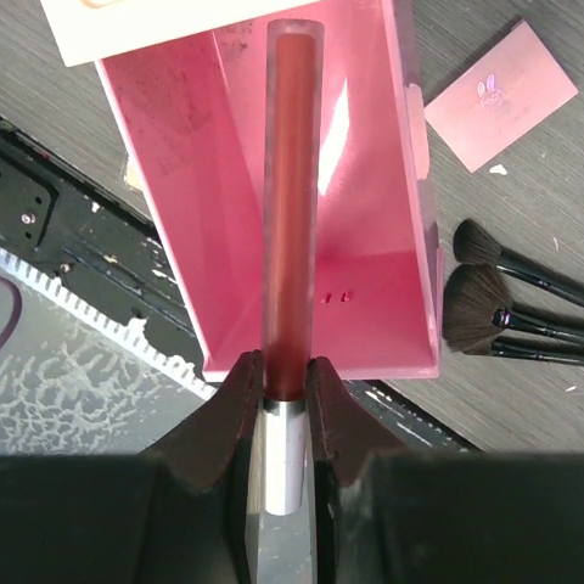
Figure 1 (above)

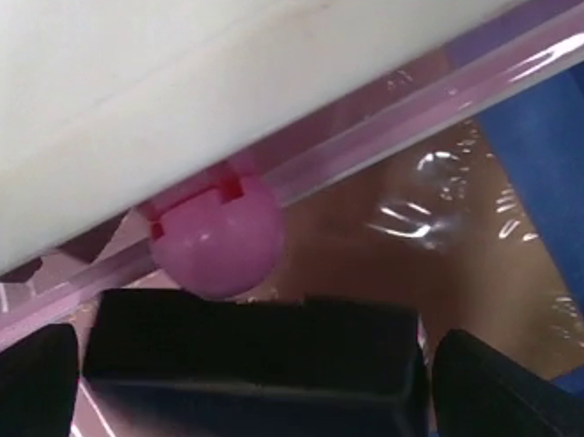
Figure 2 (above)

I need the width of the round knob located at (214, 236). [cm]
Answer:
The span of the round knob located at (214, 236) from edge to edge is 1.9 centimetres.
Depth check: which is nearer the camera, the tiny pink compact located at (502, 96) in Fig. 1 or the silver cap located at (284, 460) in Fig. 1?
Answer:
Of the tiny pink compact located at (502, 96) in Fig. 1 and the silver cap located at (284, 460) in Fig. 1, nearest the camera position is the silver cap.
